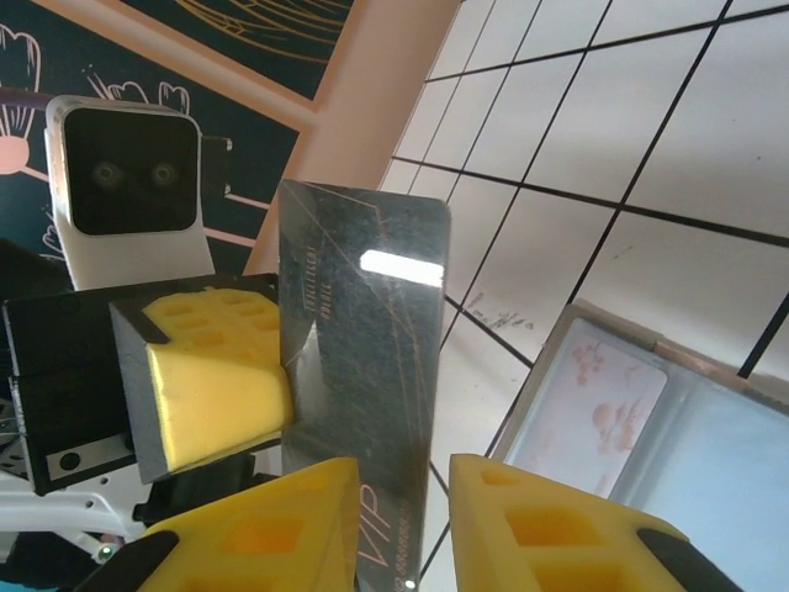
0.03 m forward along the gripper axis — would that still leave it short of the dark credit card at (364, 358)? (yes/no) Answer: no
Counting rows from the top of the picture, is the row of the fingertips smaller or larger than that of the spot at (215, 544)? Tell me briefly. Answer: The row number is smaller for the fingertips.
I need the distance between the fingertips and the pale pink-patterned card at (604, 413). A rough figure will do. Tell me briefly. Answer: Around 0.15 m to the pale pink-patterned card at (604, 413).
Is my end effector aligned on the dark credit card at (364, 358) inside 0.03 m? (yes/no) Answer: yes
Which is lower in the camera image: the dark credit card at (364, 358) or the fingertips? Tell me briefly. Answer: In the camera image, the fingertips appear lower than the dark credit card at (364, 358).
